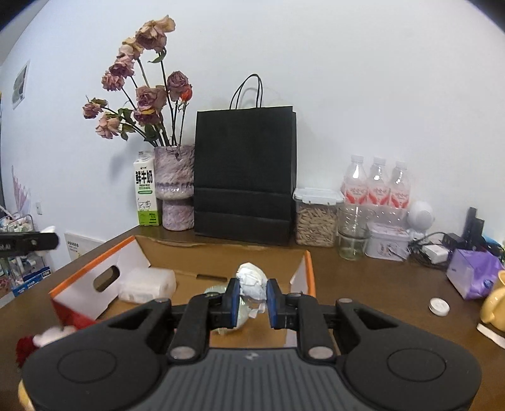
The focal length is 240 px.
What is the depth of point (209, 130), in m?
0.547
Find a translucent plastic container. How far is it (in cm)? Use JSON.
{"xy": [318, 206], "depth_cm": 52.8}
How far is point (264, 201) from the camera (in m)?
0.555
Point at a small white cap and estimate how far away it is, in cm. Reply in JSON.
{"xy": [439, 307], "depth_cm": 29.1}
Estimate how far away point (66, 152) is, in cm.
86.2
